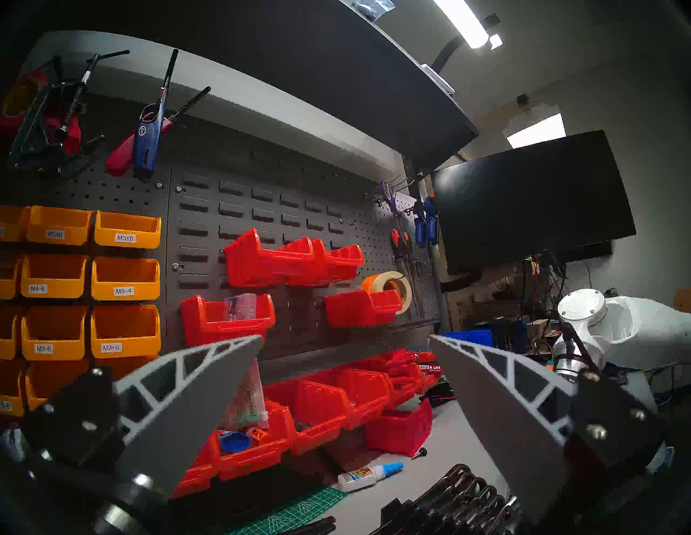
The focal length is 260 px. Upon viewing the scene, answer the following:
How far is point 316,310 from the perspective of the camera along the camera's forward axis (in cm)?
62.7

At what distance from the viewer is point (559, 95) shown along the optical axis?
154.8cm

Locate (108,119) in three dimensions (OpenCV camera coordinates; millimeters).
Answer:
(-445, -281, 389)

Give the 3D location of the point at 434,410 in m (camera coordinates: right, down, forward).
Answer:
(0.232, 0.367, 0.647)

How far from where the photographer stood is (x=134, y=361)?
0.346 metres

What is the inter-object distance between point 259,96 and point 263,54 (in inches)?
9.31

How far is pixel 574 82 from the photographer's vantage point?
4.802ft

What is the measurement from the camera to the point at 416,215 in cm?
101.7

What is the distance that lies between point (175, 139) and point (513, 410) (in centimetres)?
64.4

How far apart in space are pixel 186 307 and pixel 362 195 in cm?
63.4

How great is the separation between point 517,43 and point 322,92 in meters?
1.555

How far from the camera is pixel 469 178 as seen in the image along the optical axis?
33.38 inches

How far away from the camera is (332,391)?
416 mm

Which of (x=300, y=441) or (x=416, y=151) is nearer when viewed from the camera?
(x=300, y=441)

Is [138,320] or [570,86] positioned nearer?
[138,320]

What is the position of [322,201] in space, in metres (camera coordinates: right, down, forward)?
(-0.060, -0.186, 0.722)

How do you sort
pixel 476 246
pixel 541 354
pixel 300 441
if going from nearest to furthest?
pixel 300 441
pixel 476 246
pixel 541 354

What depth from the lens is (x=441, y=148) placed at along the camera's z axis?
102.4cm

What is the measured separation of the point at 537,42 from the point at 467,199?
4.890ft

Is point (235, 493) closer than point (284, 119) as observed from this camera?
Yes

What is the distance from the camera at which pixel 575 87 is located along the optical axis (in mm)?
1465

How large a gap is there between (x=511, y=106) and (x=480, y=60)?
55.3 cm

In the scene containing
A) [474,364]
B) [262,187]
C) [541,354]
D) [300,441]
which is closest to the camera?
[474,364]
